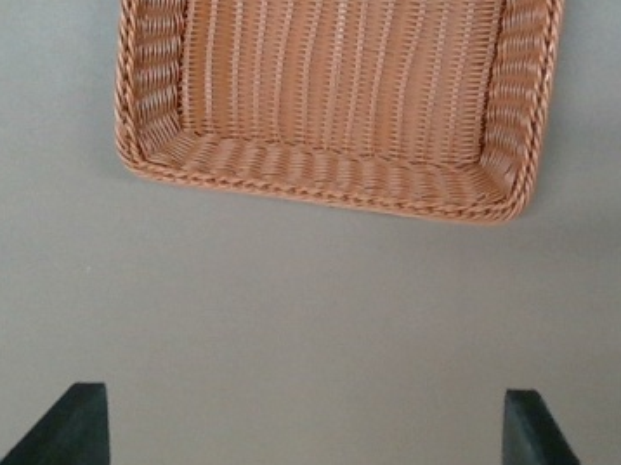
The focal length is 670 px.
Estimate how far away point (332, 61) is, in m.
0.589
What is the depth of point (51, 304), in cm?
63.5
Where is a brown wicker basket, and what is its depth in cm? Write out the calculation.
Position in the image: (337, 47)
Edges: (121, 18), (551, 75)
Size in pixels = sqrt((551 - 121)**2 + (75 - 18)**2) = 434 px
True size ~ 34.2 cm
Depth = focal length * true size / size in pixels = 670 * 34.2 / 434 = 52.8 cm
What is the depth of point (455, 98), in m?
0.591
